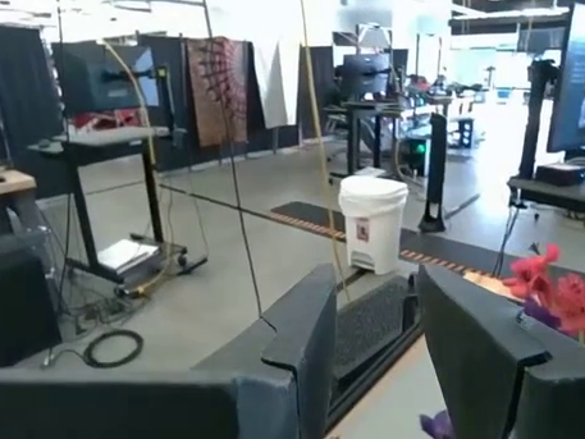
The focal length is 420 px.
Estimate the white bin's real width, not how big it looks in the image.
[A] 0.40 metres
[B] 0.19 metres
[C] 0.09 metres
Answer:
[A]
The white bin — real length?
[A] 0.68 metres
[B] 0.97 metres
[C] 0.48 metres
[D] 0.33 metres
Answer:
[A]
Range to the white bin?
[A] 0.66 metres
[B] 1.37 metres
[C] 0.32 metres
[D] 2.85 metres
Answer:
[D]
